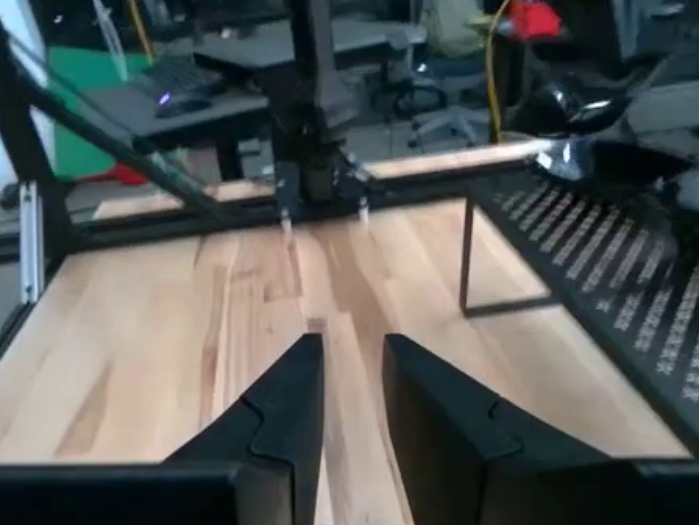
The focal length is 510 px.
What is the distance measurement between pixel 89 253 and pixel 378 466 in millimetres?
520

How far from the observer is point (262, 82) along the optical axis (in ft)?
3.648

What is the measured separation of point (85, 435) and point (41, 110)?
425mm

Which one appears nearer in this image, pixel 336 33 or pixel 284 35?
pixel 336 33

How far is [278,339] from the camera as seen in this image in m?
0.485

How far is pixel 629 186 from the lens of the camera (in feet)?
1.150

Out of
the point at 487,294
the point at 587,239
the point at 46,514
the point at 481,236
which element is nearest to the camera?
the point at 46,514

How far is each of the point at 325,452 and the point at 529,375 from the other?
17.9 centimetres

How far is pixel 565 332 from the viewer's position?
1.530 ft

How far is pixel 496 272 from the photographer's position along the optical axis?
0.560 metres

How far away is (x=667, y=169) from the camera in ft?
1.183

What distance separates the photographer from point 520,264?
0.569 m

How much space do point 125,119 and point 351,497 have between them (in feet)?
3.135

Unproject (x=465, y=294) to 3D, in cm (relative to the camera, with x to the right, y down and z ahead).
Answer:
(10.8, 3.0, 48.4)

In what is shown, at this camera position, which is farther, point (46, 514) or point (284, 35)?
point (284, 35)

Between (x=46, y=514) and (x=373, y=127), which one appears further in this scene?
(x=373, y=127)

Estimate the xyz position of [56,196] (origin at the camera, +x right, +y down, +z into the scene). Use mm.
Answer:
(-393, -89, 648)

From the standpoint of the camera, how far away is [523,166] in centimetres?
77.2

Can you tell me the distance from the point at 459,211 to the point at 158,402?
17.74 inches

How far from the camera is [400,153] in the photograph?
3233mm

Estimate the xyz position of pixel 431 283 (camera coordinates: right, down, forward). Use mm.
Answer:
(86, 23, 551)

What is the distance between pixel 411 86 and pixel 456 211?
3.296 meters

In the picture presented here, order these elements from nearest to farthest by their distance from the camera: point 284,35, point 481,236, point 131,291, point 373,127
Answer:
point 131,291, point 481,236, point 284,35, point 373,127
